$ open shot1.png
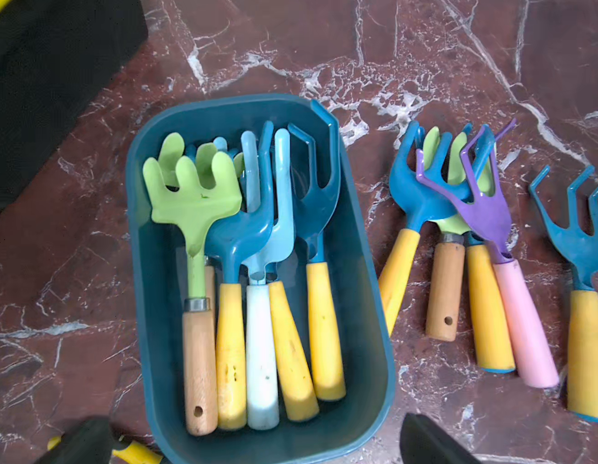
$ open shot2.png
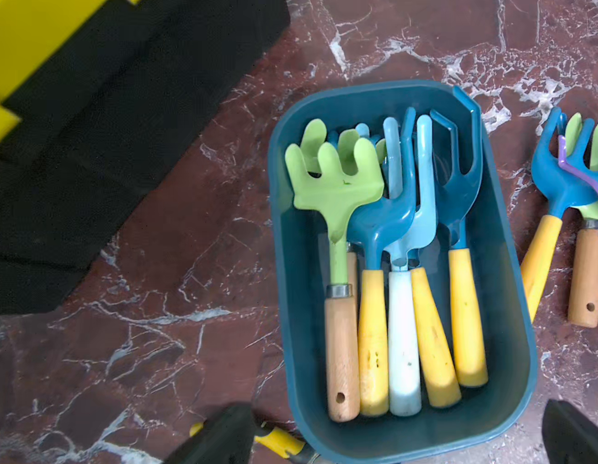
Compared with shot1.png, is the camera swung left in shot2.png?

Yes.

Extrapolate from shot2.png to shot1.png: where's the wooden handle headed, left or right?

Left.

